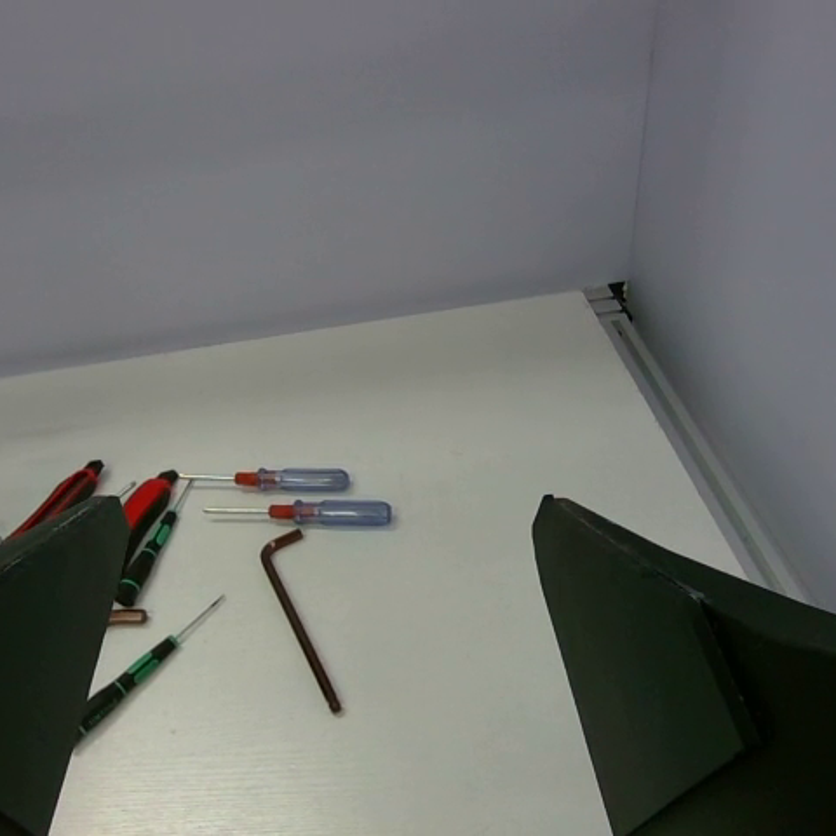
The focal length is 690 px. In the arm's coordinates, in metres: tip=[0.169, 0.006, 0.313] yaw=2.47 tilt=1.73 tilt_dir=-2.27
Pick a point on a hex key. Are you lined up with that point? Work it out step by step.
Hex key: pixel (302, 622)
Going straight down, the gripper lands: below the picture
Offset right in the picture ≈ -0.079 m
Offset up in the picture ≈ 0.188 m
Picture right, in the arm's axes = (cos(yaw), sin(yaw)) = (cos(2.47), sin(2.47)) = (-0.783, 0.622)
Picture up, in the arm's axes = (-sin(yaw), cos(yaw)) = (-0.622, -0.783)
Move = offset right * picture right + offset up * picture up = -0.079 * (-0.783, 0.622) + 0.188 * (-0.622, -0.783) = (-0.055, -0.196) m
New position = tip + move = (0.169, 0.006) + (-0.055, -0.196) = (0.114, -0.190) m
Length of the move = sqrt((-0.055)^2 + (-0.196)^2) = 0.204 m
Lined up (within 0.02 m)? 0.204 >= 0.02, so no
